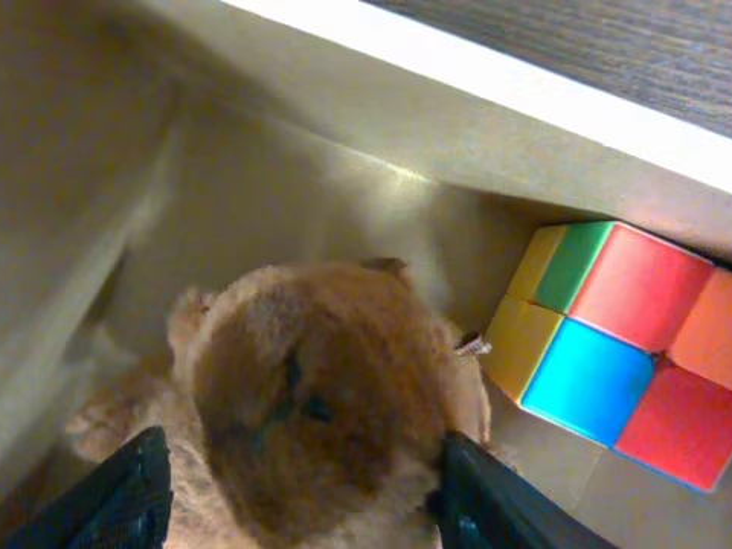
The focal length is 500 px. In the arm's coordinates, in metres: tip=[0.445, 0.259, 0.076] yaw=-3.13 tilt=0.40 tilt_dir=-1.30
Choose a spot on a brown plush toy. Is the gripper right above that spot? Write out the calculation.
Brown plush toy: pixel (314, 395)
Going straight down, the gripper lands at: (304, 454)
Gap right in the image ~ 0.002 m
Gap up in the image ~ 0.012 m
Image right, in the arm's axes = (cos(yaw), sin(yaw)) = (cos(-3.13), sin(-3.13)) = (-1.000, -0.012)
Image up, in the arm's axes = (-sin(yaw), cos(yaw)) = (0.012, -1.000)
Move = gap right * image right + gap up * image up = 0.002 * (-1.000, -0.012) + 0.012 * (0.012, -1.000) = (-0.002, -0.012) m
Goal = tip + move = (0.445, 0.259) + (-0.002, -0.012) = (0.443, 0.247) m
Length of the move = sqrt((-0.002)**2 + (-0.012)**2) = 0.012 m
Lined up (within 0.02 m)? 0.012 < 0.02, so yes
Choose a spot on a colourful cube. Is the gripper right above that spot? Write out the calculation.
Colourful cube: pixel (592, 375)
Going straight down, the gripper lands at: (304, 454)
Gap right in the image ~ 0.065 m
Gap up in the image ~ 0.010 m
Image right, in the arm's axes = (cos(yaw), sin(yaw)) = (cos(-3.13), sin(-3.13)) = (-1.000, -0.012)
Image up, in the arm's axes = (-sin(yaw), cos(yaw)) = (0.012, -1.000)
Move = gap right * image right + gap up * image up = 0.065 * (-1.000, -0.012) + 0.010 * (0.012, -1.000) = (-0.065, -0.011) m
Goal = tip + move = (0.445, 0.259) + (-0.065, -0.011) = (0.380, 0.248) m
Length of the move = sqrt((-0.065)**2 + (-0.011)**2) = 0.066 m
Lined up (within 0.02 m)? 0.066 >= 0.02, so no
